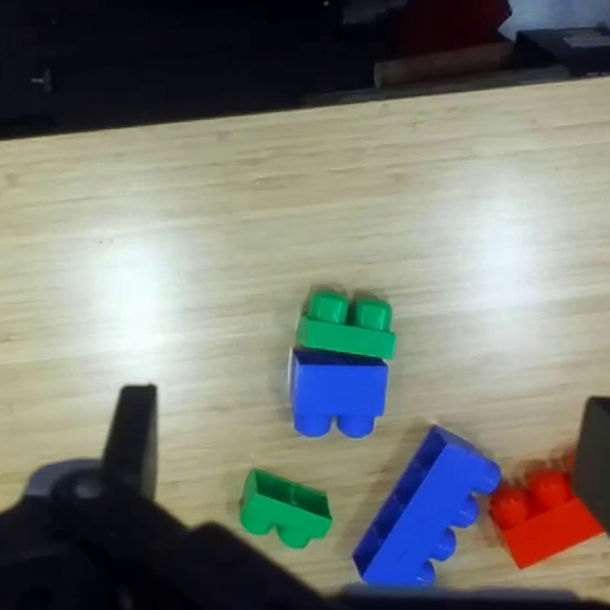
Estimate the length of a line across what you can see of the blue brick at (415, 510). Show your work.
Physical size ≈ 6.0 cm
Edge pixels: (390, 495), (454, 535)
Size in the image = √((454 − 390)² + (535 − 495)²) = 75 px
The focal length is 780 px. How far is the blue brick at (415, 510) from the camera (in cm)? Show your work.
Distance = focal length × physical size / size in the image = 780 × 6.0 / 75 = 62.4 cm
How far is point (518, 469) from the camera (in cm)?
61.4
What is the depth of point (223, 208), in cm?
53.4
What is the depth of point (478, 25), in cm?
124.9
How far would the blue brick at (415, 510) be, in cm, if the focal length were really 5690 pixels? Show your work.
Distance = focal length × physical size / size in the image = 5690 × 6.0 / 75 = 455.2 cm
